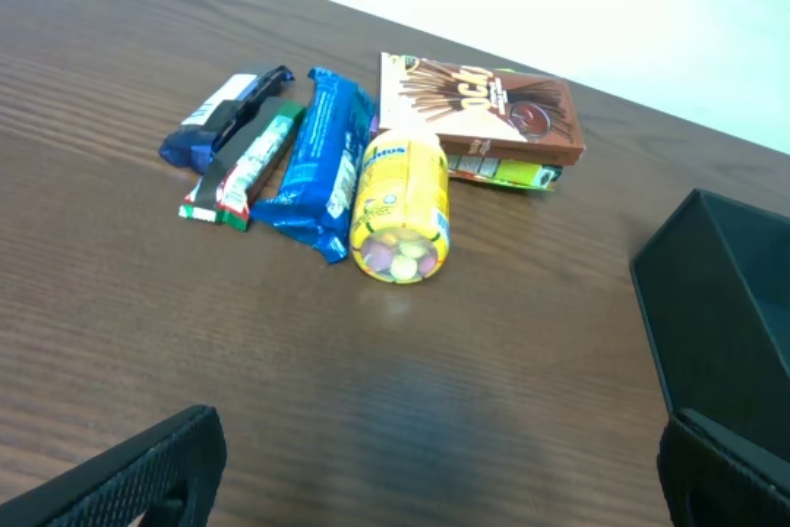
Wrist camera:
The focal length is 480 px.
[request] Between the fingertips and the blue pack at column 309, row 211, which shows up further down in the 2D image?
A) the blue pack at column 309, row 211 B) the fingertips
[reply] B
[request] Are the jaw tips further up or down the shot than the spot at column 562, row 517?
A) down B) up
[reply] B
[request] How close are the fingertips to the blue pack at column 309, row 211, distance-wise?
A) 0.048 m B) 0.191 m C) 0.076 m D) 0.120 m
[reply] B
